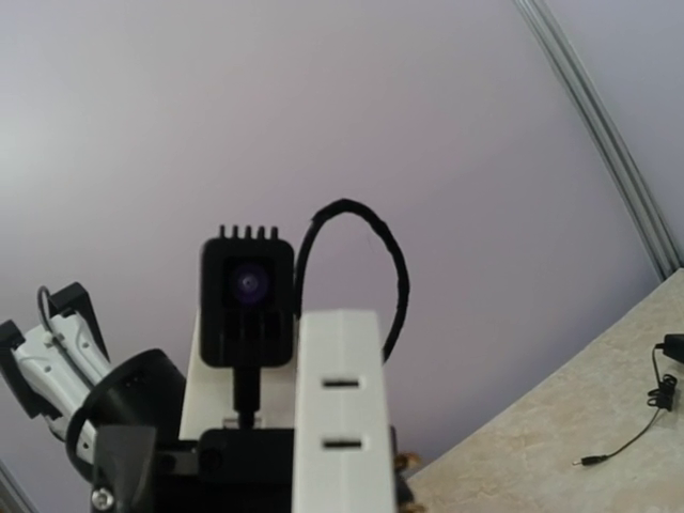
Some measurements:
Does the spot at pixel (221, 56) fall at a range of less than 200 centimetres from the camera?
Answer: yes
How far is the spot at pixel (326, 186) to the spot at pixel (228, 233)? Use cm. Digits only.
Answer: 15
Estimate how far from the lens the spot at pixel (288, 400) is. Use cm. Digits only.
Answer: 21
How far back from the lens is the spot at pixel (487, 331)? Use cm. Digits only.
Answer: 78
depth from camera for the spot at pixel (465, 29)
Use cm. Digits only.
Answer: 77
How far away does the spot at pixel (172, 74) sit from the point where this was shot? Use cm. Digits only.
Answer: 69
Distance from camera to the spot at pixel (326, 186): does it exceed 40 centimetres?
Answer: yes
